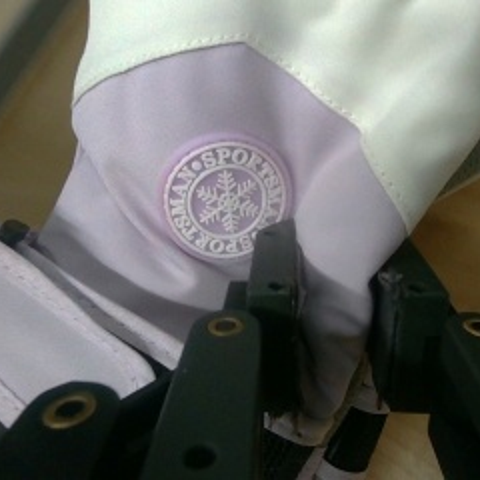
the round snowflake badge near (227, 199) range from camera (m) = 0.09
